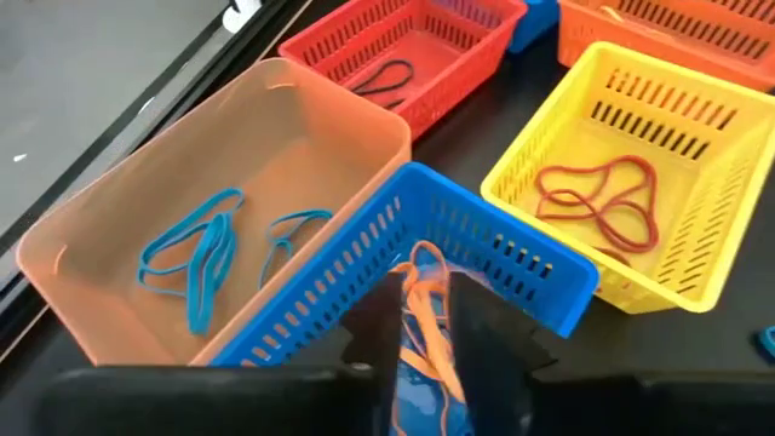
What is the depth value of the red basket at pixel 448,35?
Around 34.3 centimeters.
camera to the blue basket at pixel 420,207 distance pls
23.0 centimeters from the camera.
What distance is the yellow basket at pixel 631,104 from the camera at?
Depth: 26.6 centimeters.
